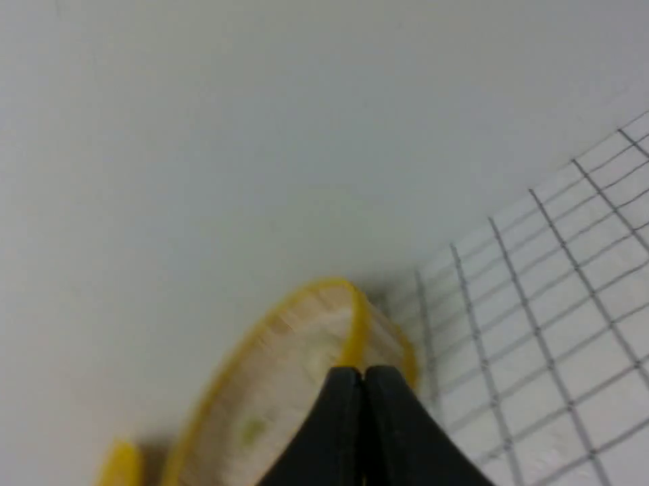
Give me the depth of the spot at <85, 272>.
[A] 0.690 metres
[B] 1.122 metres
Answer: A
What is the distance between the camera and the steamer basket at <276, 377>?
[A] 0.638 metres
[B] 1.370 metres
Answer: A
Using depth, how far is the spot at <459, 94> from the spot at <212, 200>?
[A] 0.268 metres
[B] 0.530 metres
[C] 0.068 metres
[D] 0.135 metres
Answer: A
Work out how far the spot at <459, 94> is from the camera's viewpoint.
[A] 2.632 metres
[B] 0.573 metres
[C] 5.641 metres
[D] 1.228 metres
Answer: B
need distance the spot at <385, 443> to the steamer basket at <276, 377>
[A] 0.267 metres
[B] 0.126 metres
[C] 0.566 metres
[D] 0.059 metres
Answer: C
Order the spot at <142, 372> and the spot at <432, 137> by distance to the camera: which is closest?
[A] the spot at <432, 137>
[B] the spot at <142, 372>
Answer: A
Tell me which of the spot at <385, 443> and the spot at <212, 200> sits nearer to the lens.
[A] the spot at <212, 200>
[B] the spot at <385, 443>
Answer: B
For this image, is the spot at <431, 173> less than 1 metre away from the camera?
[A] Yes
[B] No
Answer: A
